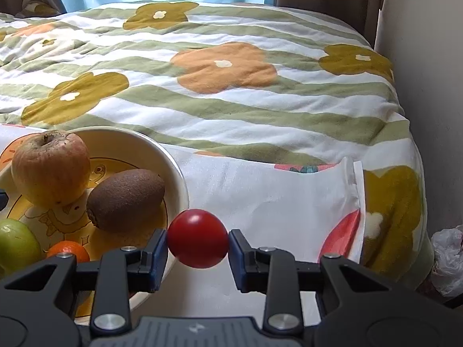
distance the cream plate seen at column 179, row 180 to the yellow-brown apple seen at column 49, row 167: 10 cm.
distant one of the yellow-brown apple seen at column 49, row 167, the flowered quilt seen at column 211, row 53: The flowered quilt.
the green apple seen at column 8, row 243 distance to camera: 18 cm.
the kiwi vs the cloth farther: The cloth.
